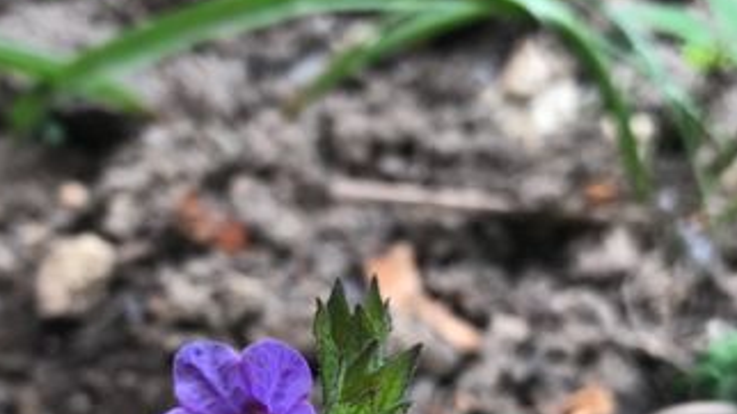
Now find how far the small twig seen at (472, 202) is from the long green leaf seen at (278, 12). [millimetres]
62 mm
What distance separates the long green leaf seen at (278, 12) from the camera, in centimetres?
55.0 cm
